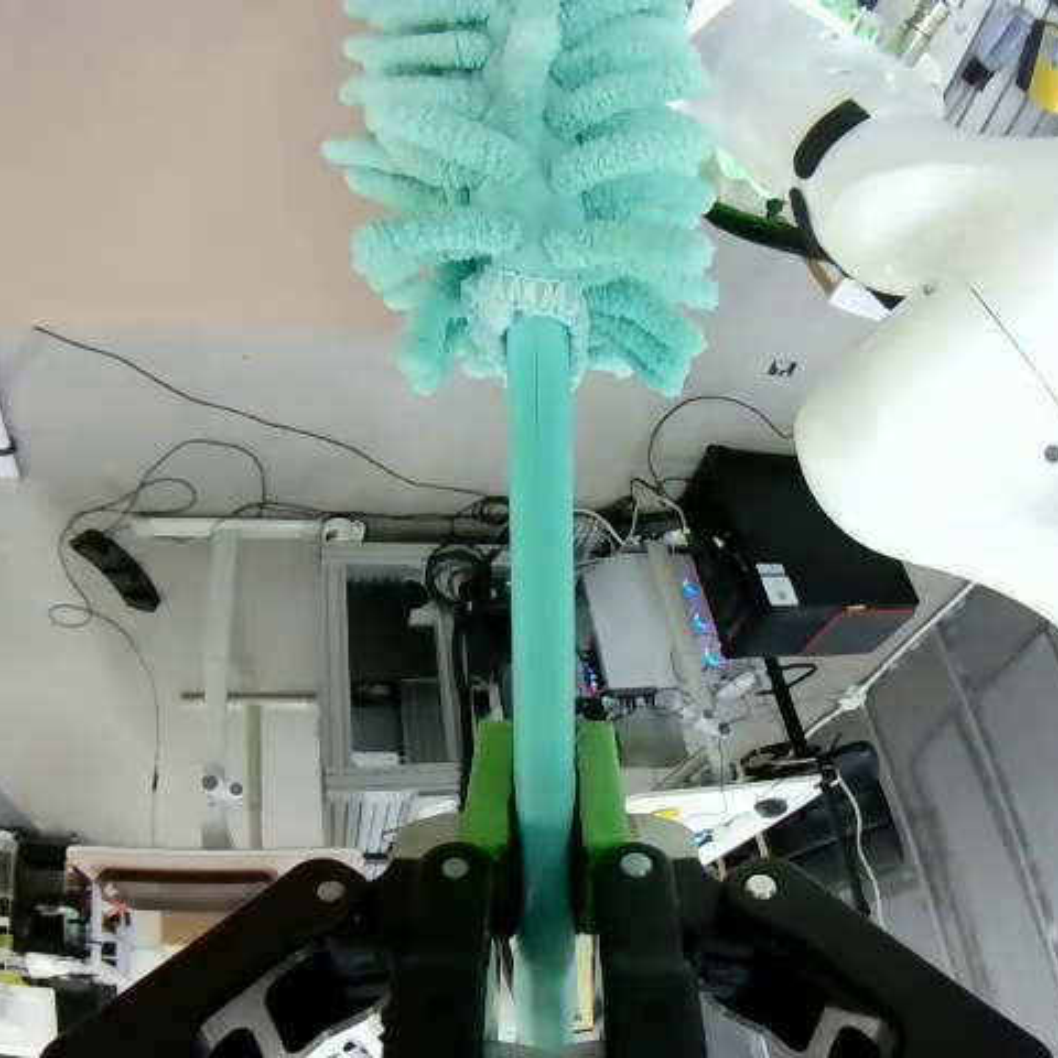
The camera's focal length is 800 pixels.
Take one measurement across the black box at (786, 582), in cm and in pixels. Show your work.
Real span: about 62.6 cm
Edge pixels: (688, 484), (858, 654)
Span in pixels = sqrt((858 - 688)^2 + (654 - 484)^2) = 240 px
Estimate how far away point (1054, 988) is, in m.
2.313
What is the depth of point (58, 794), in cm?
331.7
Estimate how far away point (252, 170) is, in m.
0.405
